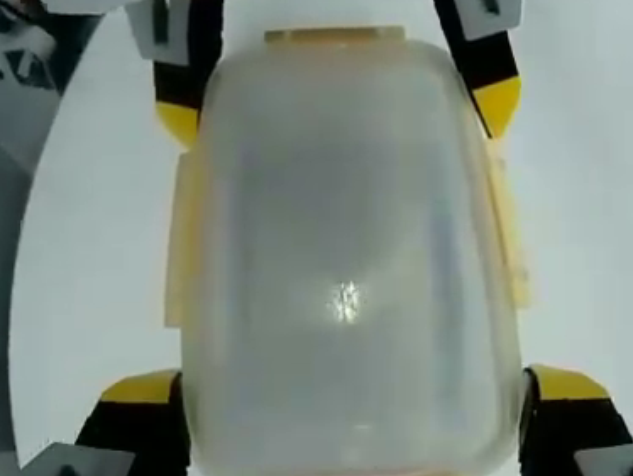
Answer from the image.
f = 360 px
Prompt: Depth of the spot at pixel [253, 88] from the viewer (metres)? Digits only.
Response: 0.133

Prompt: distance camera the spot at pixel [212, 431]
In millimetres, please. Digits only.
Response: 102

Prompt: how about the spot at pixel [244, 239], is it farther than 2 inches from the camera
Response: yes

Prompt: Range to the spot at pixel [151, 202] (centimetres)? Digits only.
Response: 20.0

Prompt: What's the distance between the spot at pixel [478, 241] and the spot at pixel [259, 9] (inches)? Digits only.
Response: 9.7

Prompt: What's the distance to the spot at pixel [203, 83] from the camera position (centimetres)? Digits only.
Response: 13.4

